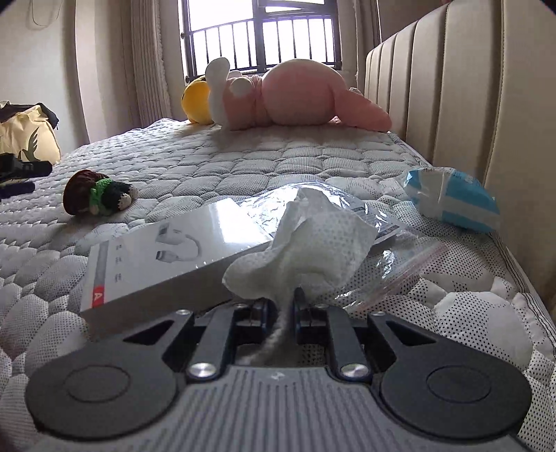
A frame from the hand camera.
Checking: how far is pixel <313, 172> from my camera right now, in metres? 0.347 metres
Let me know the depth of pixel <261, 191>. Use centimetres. 31.0 centimetres
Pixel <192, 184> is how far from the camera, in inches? 14.0 inches
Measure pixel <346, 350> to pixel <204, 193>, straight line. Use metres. 0.296 metres
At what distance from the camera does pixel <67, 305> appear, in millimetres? 157 millimetres
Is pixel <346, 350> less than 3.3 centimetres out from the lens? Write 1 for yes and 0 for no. 0
